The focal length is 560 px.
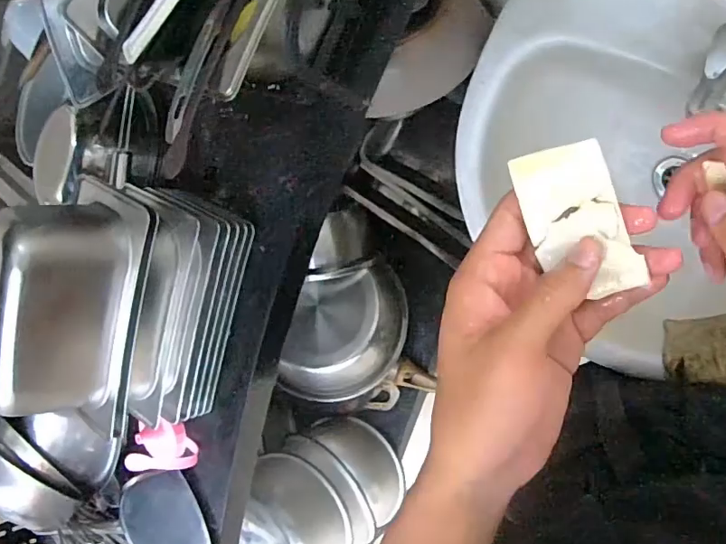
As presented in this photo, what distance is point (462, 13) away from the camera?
2.661ft

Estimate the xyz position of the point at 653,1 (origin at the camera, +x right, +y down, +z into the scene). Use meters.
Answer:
(0.307, -0.323, 0.522)

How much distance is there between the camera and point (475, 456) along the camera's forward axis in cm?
21.5

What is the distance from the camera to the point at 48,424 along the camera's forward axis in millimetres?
533

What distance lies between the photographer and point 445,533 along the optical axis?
9.45 inches

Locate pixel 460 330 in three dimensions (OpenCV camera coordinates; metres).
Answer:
(0.040, 0.024, 0.225)

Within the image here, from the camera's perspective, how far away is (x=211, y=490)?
50.5 centimetres

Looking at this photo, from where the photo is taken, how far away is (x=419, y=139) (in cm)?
92.9

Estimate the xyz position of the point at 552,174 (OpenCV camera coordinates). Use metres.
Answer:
(0.078, -0.042, 0.221)

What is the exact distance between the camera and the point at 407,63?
2.922 feet

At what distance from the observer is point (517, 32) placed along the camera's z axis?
580 mm

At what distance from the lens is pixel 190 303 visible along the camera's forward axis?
441mm
